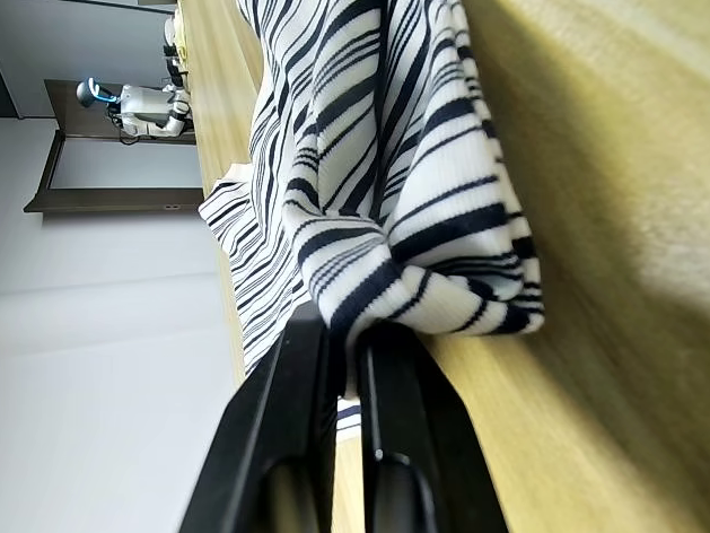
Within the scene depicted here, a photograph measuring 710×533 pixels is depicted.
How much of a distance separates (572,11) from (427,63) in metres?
0.03

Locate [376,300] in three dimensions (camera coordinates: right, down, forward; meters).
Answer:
(0.004, 0.007, 0.068)

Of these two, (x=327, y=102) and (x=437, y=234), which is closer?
(x=437, y=234)

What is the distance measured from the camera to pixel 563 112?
0.07 m

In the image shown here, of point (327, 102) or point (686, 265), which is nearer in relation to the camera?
point (686, 265)

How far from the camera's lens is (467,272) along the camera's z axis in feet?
0.23

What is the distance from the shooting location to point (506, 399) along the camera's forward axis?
0.08 metres

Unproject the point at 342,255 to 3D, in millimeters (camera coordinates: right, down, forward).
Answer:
(-3, -2, 76)

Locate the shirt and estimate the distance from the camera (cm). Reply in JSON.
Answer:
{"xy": [367, 165], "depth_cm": 10.6}

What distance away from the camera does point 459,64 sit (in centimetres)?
7.5

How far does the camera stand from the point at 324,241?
8.2 centimetres

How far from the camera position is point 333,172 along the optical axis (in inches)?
4.15

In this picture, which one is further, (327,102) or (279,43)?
(279,43)

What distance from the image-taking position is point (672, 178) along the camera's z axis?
2.06 inches

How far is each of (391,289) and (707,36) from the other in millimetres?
59

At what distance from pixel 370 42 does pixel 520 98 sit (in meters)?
0.05

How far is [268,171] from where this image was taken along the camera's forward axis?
0.20 meters
